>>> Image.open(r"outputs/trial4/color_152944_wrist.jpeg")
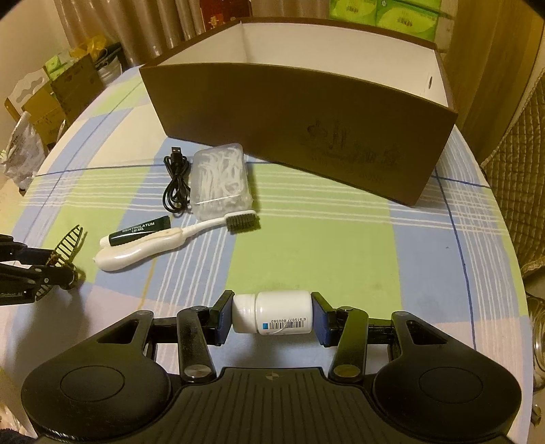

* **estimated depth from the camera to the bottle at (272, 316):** 12 cm.
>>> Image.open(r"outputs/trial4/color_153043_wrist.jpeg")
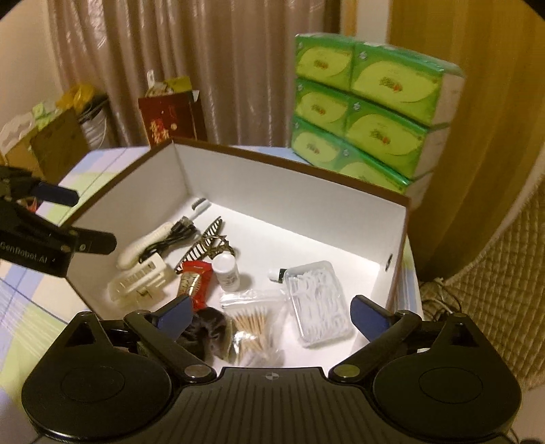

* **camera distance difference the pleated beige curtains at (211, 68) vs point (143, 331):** 100 cm.
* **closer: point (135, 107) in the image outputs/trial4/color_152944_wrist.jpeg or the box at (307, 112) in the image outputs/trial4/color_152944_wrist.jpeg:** The box at (307, 112) in the image outputs/trial4/color_152944_wrist.jpeg.
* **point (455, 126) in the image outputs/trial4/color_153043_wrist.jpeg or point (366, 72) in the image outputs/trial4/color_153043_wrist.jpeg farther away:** Point (455, 126) in the image outputs/trial4/color_153043_wrist.jpeg.
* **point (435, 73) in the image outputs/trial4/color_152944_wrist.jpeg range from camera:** 24 cm.
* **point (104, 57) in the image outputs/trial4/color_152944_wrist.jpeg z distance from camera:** 93 cm.
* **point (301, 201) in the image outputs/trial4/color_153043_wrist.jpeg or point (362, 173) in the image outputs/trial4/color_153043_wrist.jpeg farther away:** Point (362, 173) in the image outputs/trial4/color_153043_wrist.jpeg.
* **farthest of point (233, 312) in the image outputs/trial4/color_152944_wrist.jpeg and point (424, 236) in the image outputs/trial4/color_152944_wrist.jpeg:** Point (424, 236) in the image outputs/trial4/color_152944_wrist.jpeg.
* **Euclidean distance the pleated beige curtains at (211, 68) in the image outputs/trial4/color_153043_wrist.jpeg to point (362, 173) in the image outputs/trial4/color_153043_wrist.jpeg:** 112 cm.
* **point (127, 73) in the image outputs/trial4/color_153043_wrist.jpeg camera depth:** 106 cm.
